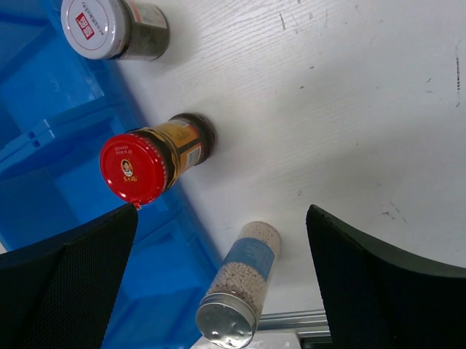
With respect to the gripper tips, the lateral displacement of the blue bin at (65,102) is two hundred thirty-six millimetres left.
